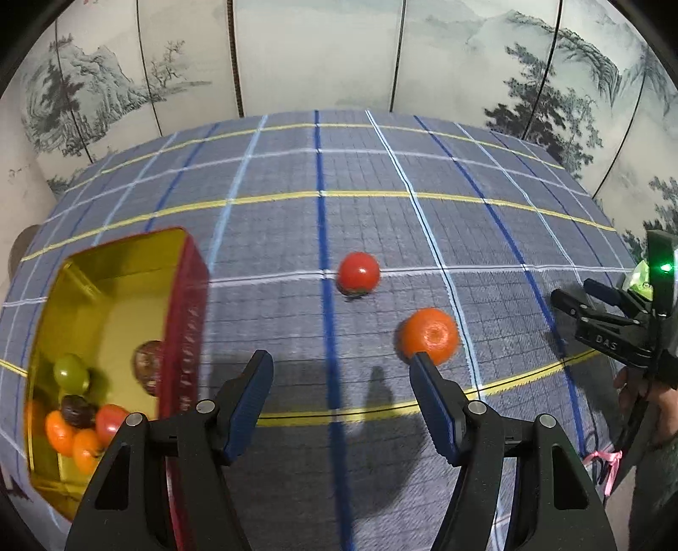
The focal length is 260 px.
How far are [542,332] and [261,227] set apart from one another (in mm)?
284

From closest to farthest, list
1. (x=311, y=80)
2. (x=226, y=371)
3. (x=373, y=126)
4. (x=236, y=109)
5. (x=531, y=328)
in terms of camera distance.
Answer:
(x=226, y=371), (x=531, y=328), (x=373, y=126), (x=311, y=80), (x=236, y=109)

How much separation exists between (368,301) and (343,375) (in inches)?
2.38

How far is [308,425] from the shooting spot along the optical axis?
0.472 feet

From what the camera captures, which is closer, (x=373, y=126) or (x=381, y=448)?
(x=381, y=448)

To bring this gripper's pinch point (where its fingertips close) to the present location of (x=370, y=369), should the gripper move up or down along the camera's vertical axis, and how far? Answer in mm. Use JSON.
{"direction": "down", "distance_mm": 20}

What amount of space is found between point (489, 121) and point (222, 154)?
2.755 ft

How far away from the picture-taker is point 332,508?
0.11 m

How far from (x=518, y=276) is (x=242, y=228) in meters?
0.28

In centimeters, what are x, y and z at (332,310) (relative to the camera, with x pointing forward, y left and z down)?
(19.1, 0.6, 1.7)

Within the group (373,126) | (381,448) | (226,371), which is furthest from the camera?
(373,126)

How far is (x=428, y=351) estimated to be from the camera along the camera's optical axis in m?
0.15

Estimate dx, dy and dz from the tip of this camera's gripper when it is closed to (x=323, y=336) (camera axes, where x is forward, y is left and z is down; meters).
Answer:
(0.048, 0.011, -0.001)

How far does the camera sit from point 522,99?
1.742 ft

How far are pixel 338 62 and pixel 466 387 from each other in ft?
2.79

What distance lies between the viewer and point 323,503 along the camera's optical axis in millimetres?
115

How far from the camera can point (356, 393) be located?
0.16 m

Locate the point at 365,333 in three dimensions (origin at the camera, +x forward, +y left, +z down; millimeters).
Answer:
(181, -18, 33)

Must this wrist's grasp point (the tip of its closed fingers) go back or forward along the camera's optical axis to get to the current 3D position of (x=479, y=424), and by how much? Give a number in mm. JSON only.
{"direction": "back", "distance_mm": 67}

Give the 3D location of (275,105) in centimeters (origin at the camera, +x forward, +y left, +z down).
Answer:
(66.8, 20.7, -58.3)

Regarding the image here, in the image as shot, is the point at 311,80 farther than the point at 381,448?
Yes

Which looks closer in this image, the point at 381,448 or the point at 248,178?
the point at 381,448

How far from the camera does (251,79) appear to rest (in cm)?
57.6

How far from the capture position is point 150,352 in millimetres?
136

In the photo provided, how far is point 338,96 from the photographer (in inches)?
26.31

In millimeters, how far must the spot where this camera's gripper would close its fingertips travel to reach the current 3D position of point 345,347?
45

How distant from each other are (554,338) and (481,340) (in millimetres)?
91
